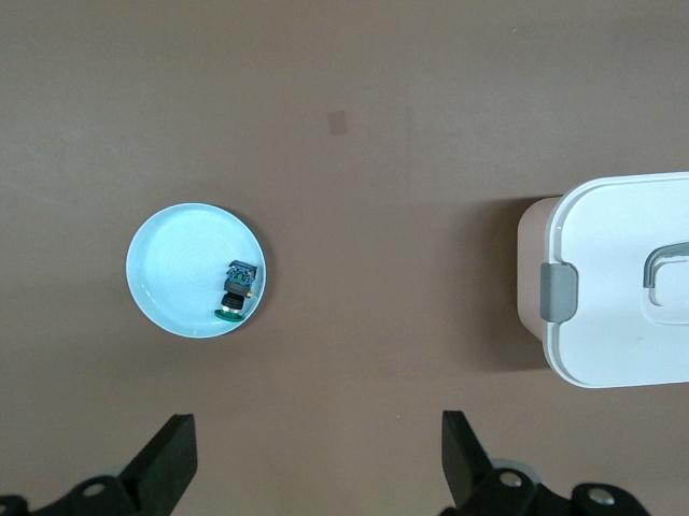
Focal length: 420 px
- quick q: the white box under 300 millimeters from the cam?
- no
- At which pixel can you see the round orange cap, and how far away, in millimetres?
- There isn't a round orange cap in this view.
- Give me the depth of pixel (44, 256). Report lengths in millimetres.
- 565 millimeters
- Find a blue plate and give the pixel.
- (172, 269)
